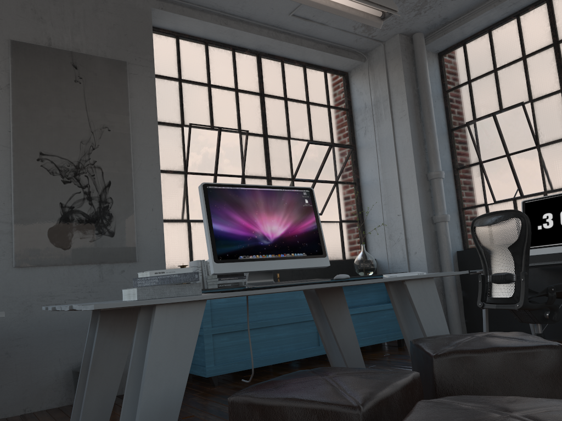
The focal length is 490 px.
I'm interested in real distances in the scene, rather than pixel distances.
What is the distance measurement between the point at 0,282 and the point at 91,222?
0.72 m

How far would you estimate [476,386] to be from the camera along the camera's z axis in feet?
5.57

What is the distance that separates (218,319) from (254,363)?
0.46 meters

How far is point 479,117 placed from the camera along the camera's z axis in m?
4.98

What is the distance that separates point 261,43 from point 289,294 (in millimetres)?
2629

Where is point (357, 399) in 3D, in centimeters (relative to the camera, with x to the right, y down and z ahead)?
(20, 46, 126)

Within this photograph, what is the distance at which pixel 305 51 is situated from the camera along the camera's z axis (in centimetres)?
524

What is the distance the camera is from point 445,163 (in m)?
5.35

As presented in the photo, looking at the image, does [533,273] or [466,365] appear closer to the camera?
[466,365]

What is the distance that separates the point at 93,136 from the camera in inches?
147

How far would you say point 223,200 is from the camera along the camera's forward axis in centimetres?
250

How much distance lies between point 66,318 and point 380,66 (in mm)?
4102

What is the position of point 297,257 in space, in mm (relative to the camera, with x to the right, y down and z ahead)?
(90, 180, 2627)

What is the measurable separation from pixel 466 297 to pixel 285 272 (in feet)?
6.44

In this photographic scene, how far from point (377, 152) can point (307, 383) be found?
436cm

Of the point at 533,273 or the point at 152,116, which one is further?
the point at 533,273

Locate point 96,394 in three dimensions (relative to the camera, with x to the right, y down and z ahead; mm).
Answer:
(-893, 825, 2352)

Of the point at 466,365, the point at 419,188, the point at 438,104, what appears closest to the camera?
the point at 466,365

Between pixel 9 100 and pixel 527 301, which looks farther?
pixel 9 100

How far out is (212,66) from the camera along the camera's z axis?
191 inches

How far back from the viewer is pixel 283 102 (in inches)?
208

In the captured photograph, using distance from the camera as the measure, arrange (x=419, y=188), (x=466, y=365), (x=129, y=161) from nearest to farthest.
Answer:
(x=466, y=365)
(x=129, y=161)
(x=419, y=188)

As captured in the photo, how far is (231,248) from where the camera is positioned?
243 centimetres
